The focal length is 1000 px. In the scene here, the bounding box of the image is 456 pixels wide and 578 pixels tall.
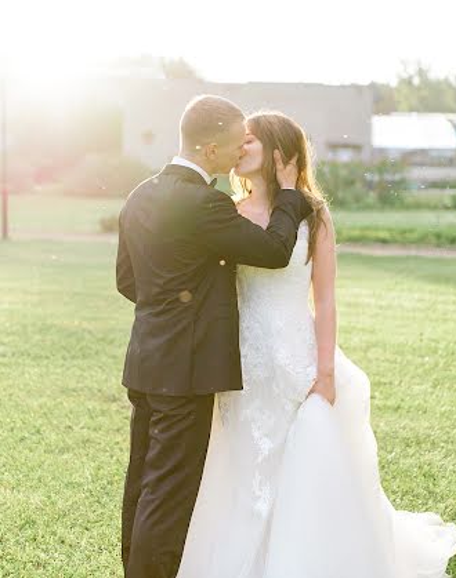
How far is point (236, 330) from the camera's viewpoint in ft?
12.3

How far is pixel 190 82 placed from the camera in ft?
140

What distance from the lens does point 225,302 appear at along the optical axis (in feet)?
12.2

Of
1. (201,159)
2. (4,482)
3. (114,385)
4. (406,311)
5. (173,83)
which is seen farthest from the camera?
(173,83)

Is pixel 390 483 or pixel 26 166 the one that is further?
pixel 26 166

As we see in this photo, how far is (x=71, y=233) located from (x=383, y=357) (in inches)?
722

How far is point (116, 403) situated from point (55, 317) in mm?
4519

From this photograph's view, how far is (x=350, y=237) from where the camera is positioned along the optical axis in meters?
24.2

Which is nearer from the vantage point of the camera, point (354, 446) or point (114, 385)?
point (354, 446)

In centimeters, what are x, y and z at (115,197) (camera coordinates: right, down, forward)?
(-428, -346, 3809)

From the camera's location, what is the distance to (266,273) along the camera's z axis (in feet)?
13.0

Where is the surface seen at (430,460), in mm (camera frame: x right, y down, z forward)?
(1365, 1154, 6665)

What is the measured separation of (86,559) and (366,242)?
1973cm

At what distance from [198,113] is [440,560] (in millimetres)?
2474

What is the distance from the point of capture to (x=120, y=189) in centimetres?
3663

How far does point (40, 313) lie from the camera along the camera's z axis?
1281 centimetres

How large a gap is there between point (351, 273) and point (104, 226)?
11.3 metres

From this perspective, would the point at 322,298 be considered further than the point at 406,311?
No

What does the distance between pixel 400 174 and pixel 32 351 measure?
24.8 meters

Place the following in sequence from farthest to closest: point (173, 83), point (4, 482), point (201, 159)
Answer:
point (173, 83), point (4, 482), point (201, 159)

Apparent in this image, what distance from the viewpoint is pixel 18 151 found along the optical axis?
162 ft

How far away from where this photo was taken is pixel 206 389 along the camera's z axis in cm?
369

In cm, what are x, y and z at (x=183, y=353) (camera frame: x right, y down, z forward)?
(-17, 24, 367)
